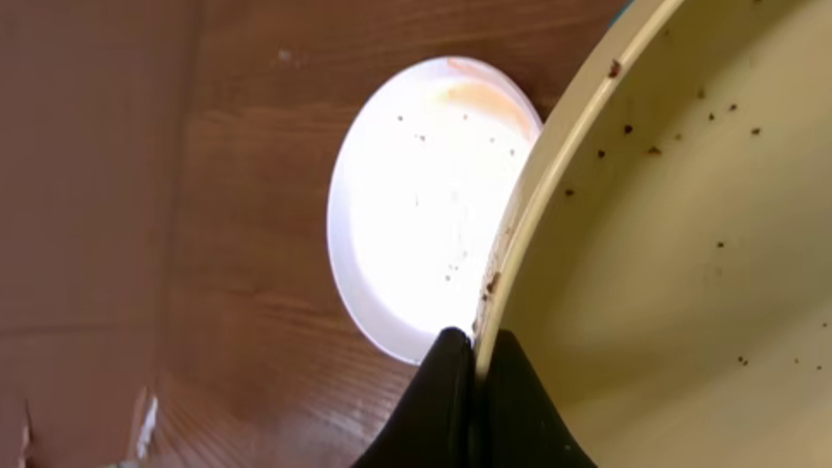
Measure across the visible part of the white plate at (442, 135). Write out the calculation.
Physical size ~ 19.0 cm
Edge pixels: (370, 340), (468, 59)
Size in the image = sqrt((468 - 370)**2 + (340 - 59)**2) = 298 px
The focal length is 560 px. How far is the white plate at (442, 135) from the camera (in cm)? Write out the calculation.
Depth = focal length * physical size / size in the image = 560 * 19.0 / 298 = 35.7 cm
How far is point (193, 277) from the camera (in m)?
0.59
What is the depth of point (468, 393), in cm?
7.6
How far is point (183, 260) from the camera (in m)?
0.61
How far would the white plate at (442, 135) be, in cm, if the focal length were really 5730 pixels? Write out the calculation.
Depth = focal length * physical size / size in the image = 5730 * 19.0 / 298 = 365.3 cm
